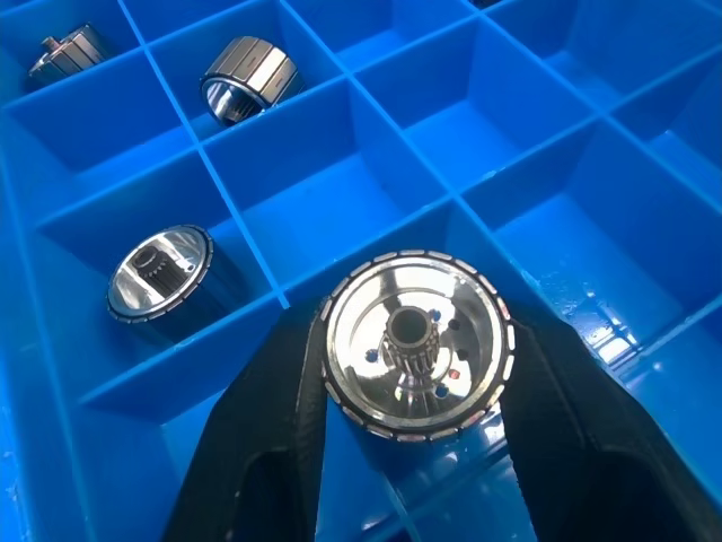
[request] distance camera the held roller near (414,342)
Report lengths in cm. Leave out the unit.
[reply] 8.7
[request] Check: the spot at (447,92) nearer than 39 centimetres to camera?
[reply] yep
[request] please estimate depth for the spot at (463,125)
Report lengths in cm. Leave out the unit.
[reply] 16.9
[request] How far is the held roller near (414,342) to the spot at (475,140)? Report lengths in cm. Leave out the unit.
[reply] 10.6
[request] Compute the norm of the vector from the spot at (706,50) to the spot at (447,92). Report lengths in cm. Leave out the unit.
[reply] 8.2
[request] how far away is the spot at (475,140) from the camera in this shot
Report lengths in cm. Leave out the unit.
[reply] 16.5
